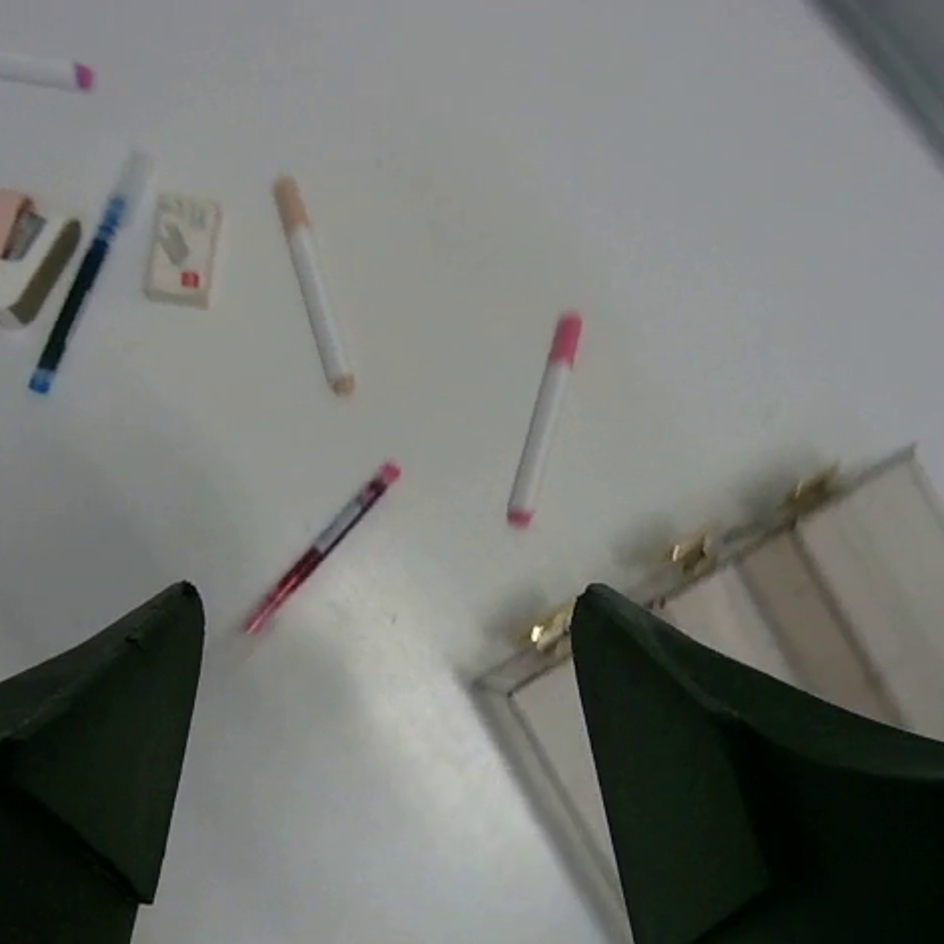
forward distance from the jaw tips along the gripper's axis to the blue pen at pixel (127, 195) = 312 mm.
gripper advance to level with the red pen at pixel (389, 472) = 195 mm.
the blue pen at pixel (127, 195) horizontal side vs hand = Left.
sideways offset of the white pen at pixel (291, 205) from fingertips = Left 53 mm.
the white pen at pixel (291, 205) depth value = 423 mm.
